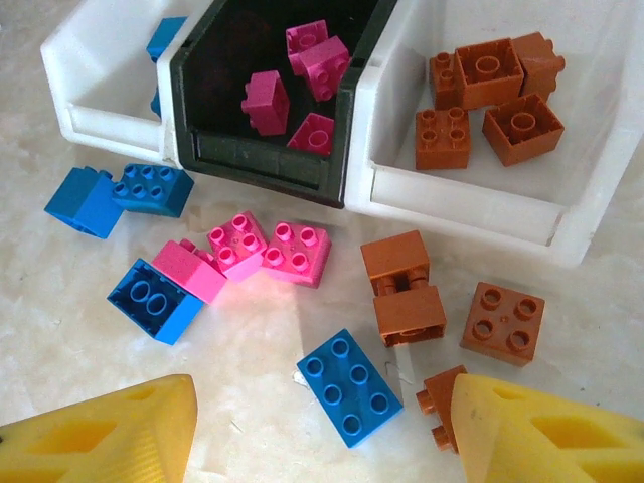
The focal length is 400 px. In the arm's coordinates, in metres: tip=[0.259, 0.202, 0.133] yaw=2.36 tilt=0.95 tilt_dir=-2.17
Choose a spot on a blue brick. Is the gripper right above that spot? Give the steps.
Blue brick: pixel (356, 397)
Going straight down, the gripper lands at: (377, 421)
Gap right in the picture ≈ -0.009 m
Gap up in the picture ≈ 0.011 m
Picture right, in the arm's axes = (cos(yaw), sin(yaw)) = (cos(2.36), sin(2.36)) = (-0.710, 0.704)
Picture up, in the arm's axes = (-sin(yaw), cos(yaw)) = (-0.704, -0.710)
Move = gap right · picture right + gap up · picture up = -0.009 · (-0.710, 0.704) + 0.011 · (-0.704, -0.710) = (-0.001, -0.014) m
Target = tip + move = (0.259, 0.202) + (-0.001, -0.014) = (0.258, 0.188) m
Length of the move = √((-0.001)² + (-0.014)²) = 0.014 m
Lined up (within 0.02 m)? 0.014 < 0.02, so yes
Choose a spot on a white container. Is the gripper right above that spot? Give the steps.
White container: pixel (539, 206)
Going straight down, the gripper lands at: (377, 421)
Gap right in the picture ≈ 0.085 m
Gap up in the picture ≈ 0.089 m
Picture right, in the arm's axes = (cos(yaw), sin(yaw)) = (cos(2.36), sin(2.36)) = (-0.710, 0.704)
Picture up, in the arm's axes = (-sin(yaw), cos(yaw)) = (-0.704, -0.710)
Move = gap right · picture right + gap up · picture up = 0.085 · (-0.710, 0.704) + 0.089 · (-0.704, -0.710) = (-0.123, -0.003) m
Target = tip + move = (0.259, 0.202) + (-0.123, -0.003) = (0.136, 0.199) m
Length of the move = √((-0.123)² + (-0.003)²) = 0.123 m
Lined up (within 0.02 m)? 0.123 ≥ 0.02, so no
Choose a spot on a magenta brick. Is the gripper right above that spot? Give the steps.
Magenta brick: pixel (267, 103)
Going straight down, the gripper lands at: (377, 421)
Gap right in the picture ≈ -0.059 m
Gap up in the picture ≈ 0.197 m
Picture right, in the arm's axes = (cos(yaw), sin(yaw)) = (cos(2.36), sin(2.36)) = (-0.710, 0.704)
Picture up, in the arm's axes = (-sin(yaw), cos(yaw)) = (-0.704, -0.710)
Move = gap right · picture right + gap up · picture up = -0.059 · (-0.710, 0.704) + 0.197 · (-0.704, -0.710) = (-0.097, -0.181) m
Target = tip + move = (0.259, 0.202) + (-0.097, -0.181) = (0.162, 0.021) m
Length of the move = √((-0.097)² + (-0.181)²) = 0.205 m
Lined up (within 0.02 m)? 0.205 ≥ 0.02, so no
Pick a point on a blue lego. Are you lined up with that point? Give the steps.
Blue lego: pixel (82, 203)
Going straight down, the gripper lands at: (377, 421)
Gap right in the picture ≈ -0.190 m
Gap up in the picture ≈ 0.139 m
Picture right, in the arm's axes = (cos(yaw), sin(yaw)) = (cos(2.36), sin(2.36)) = (-0.710, 0.704)
Picture up, in the arm's axes = (-sin(yaw), cos(yaw)) = (-0.704, -0.710)
Move = gap right · picture right + gap up · picture up = -0.190 · (-0.710, 0.704) + 0.139 · (-0.704, -0.710) = (0.037, -0.232) m
Target = tip + move = (0.259, 0.202) + (0.037, -0.232) = (0.296, -0.030) m
Length of the move = √(0.037² + (-0.232)²) = 0.235 m
Lined up (within 0.02 m)? 0.235 ≥ 0.02, so no
